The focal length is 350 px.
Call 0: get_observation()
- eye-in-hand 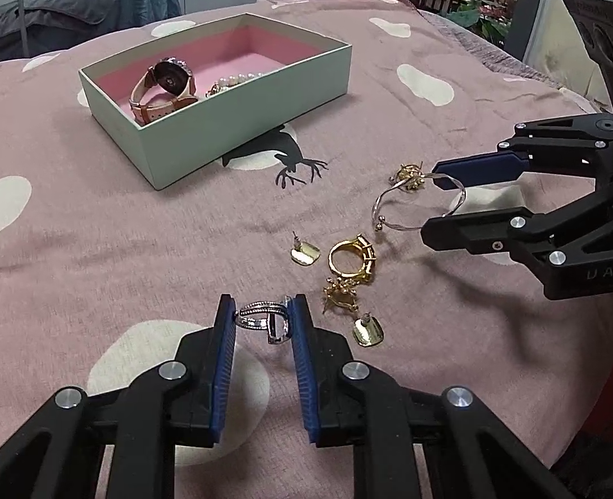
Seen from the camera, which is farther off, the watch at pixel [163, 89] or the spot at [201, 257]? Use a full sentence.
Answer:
Comparing the watch at pixel [163, 89] with the spot at [201, 257], the object at greater depth is the watch at pixel [163, 89].
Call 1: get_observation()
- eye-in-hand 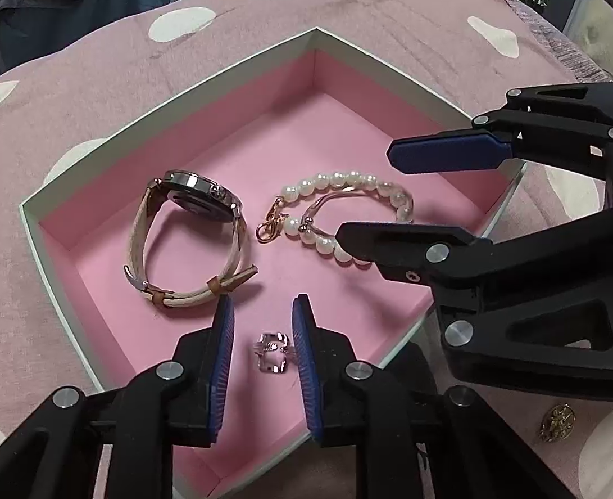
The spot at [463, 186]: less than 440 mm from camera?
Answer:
yep
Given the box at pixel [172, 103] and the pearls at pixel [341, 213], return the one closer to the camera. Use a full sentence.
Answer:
Comparing how far the box at pixel [172, 103] and the pearls at pixel [341, 213] are from the camera, the nearer is the box.
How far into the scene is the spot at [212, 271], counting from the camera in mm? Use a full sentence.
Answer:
The distance from the camera to the spot at [212, 271] is 161 mm.
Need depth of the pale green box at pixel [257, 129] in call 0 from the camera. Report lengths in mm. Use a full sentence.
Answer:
The pale green box at pixel [257, 129] in call 0 appears at a camera distance of 239 mm.
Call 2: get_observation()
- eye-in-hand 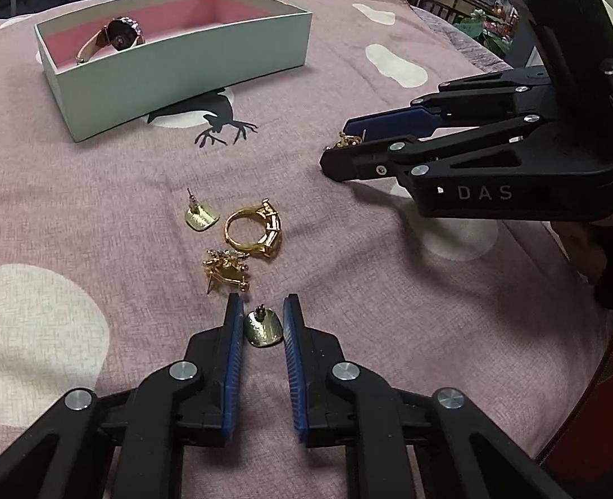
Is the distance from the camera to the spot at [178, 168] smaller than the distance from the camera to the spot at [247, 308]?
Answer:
nope
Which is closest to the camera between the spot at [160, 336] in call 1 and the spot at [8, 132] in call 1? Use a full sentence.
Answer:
Between the spot at [160, 336] in call 1 and the spot at [8, 132] in call 1, the one more in the foreground is the spot at [160, 336] in call 1.
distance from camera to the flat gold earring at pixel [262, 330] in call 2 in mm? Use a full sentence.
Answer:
The flat gold earring at pixel [262, 330] in call 2 appears at a camera distance of 116 mm.
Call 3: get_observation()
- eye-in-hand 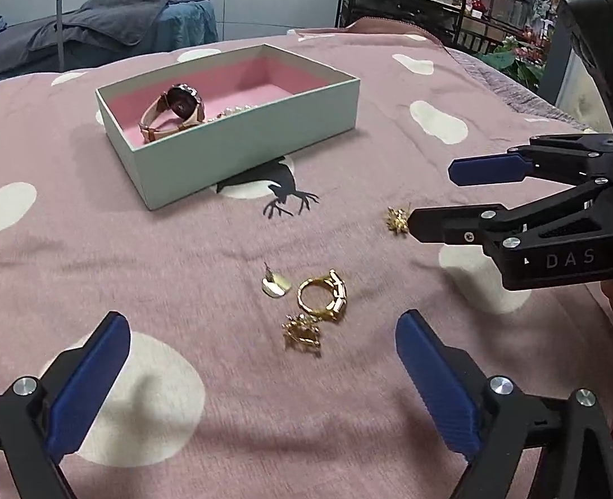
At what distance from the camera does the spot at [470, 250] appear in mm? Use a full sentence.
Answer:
Measured from the camera, the spot at [470, 250] is 191 mm away.
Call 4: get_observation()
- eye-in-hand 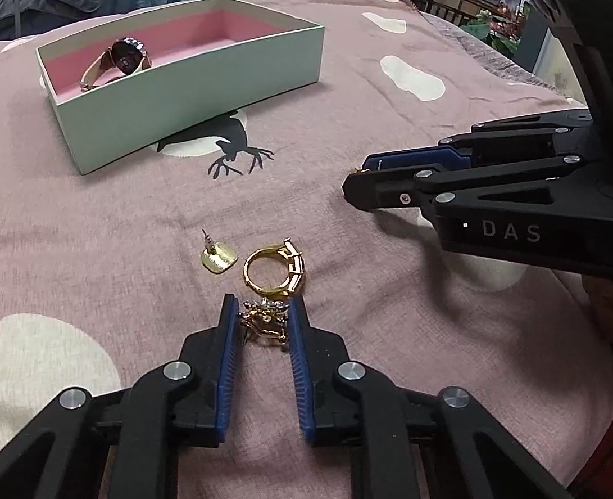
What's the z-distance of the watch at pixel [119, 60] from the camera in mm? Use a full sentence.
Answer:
Looking through the camera, the watch at pixel [119, 60] is about 228 mm away.
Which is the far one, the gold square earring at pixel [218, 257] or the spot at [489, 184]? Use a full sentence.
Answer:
Comparing how far the gold square earring at pixel [218, 257] and the spot at [489, 184] are from the camera, the farther is the gold square earring at pixel [218, 257].
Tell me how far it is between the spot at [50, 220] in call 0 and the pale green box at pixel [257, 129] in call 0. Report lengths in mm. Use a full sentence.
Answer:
Measured point to point, the spot at [50, 220] in call 0 and the pale green box at pixel [257, 129] in call 0 are 157 mm apart.
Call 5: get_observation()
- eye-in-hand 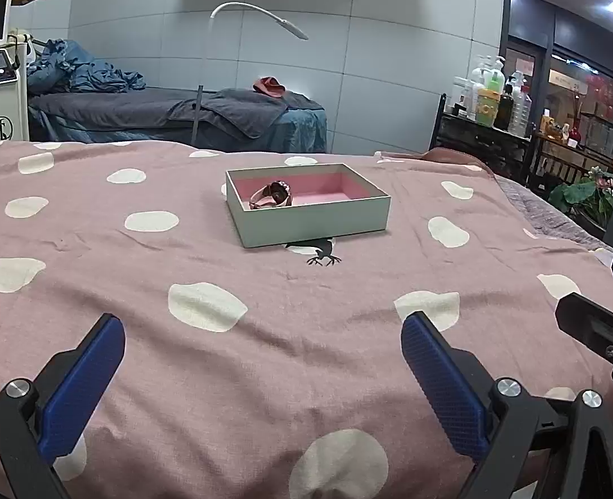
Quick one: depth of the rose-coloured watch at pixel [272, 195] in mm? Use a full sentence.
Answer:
By my estimate, the rose-coloured watch at pixel [272, 195] is 517 mm from the camera.
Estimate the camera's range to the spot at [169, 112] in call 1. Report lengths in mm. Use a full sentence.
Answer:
The camera sees the spot at [169, 112] in call 1 at a depth of 152 mm.
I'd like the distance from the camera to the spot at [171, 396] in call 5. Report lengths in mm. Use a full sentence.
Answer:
Measured from the camera, the spot at [171, 396] in call 5 is 207 mm away.
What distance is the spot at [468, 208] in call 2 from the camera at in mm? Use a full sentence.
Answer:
Relative to the camera, the spot at [468, 208] in call 2 sits at a depth of 111 mm.
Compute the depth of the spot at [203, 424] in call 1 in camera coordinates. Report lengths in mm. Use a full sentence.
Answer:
The estimated depth of the spot at [203, 424] in call 1 from the camera is 67 mm.
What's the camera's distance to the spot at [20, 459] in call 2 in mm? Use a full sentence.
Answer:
In camera coordinates, the spot at [20, 459] in call 2 has a depth of 41 mm.
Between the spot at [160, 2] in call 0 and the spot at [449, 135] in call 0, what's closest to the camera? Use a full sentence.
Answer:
Comparing the spot at [160, 2] in call 0 with the spot at [449, 135] in call 0, the nearer to the camera is the spot at [449, 135] in call 0.
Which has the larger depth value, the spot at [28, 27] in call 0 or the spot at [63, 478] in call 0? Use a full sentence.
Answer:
Ranking the spot at [28, 27] in call 0 and the spot at [63, 478] in call 0 by depth, the farther comes out as the spot at [28, 27] in call 0.
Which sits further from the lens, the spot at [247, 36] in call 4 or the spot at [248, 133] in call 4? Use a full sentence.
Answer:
Comparing how far the spot at [248, 133] in call 4 and the spot at [247, 36] in call 4 are from the camera, the farther is the spot at [247, 36] in call 4.
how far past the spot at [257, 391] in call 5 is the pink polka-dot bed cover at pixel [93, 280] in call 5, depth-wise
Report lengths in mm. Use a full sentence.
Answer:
The distance from the camera to the pink polka-dot bed cover at pixel [93, 280] in call 5 exceeds that to the spot at [257, 391] in call 5 by 55 mm.
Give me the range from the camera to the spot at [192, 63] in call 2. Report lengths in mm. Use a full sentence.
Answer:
The camera's distance to the spot at [192, 63] in call 2 comes out to 190 mm.
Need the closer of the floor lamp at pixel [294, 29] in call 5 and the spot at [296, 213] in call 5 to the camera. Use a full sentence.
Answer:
Weighing the floor lamp at pixel [294, 29] in call 5 against the spot at [296, 213] in call 5 for camera distance, the nearer is the spot at [296, 213] in call 5.
